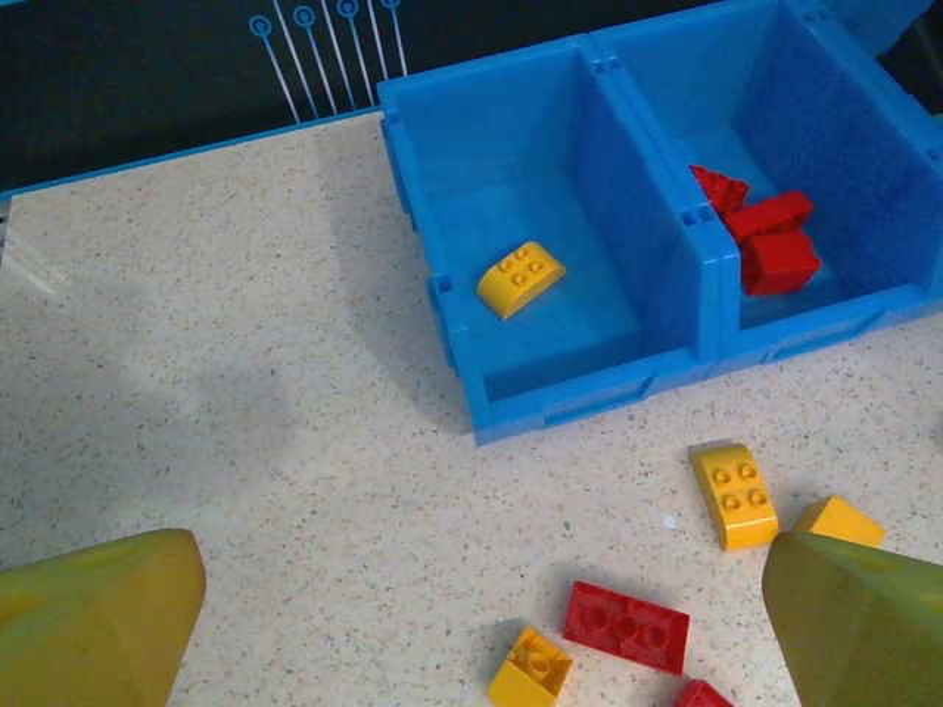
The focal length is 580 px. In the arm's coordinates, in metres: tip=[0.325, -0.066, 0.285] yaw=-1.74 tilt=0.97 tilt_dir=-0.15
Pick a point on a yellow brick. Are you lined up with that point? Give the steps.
Yellow brick: at (728, 475)
Going straight down, the gripper lands at: (497, 634)
Offset right in the picture ≈ 0.142 m
Offset up in the picture ≈ 0.086 m
Picture right, in the arm's axes = (cos(yaw), sin(yaw)) = (cos(-1.74), sin(-1.74)) = (-0.168, -0.986)
Picture up, in the arm's axes = (-sin(yaw), cos(yaw)) = (0.986, -0.168)
Move = offset right * picture right + offset up * picture up = 0.142 * (-0.168, -0.986) + 0.086 * (0.986, -0.168) = (0.061, -0.154) m
Target = tip + move = (0.325, -0.066) + (0.061, -0.154) = (0.386, -0.220) m
Length of the move = sqrt(0.061^2 + (-0.154)^2) = 0.166 m
Lined up (within 0.02 m)? 0.166 >= 0.02, so no
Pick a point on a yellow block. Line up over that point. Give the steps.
Yellow block: at (528, 271)
Going straight down, the gripper lands at: (497, 634)
Offset right in the picture ≈ 0.026 m
Offset up in the picture ≈ 0.237 m
Picture right, in the arm's axes = (cos(yaw), sin(yaw)) = (cos(-1.74), sin(-1.74)) = (-0.168, -0.986)
Picture up, in the arm's axes = (-sin(yaw), cos(yaw)) = (0.986, -0.168)
Move = offset right * picture right + offset up * picture up = 0.026 * (-0.168, -0.986) + 0.237 * (0.986, -0.168) = (0.229, -0.065) m
Target = tip + move = (0.325, -0.066) + (0.229, -0.065) = (0.554, -0.131) m
Length of the move = sqrt(0.229^2 + (-0.065)^2) = 0.238 m
Lined up before moving (within 0.02 m)? 0.238 >= 0.02, so no
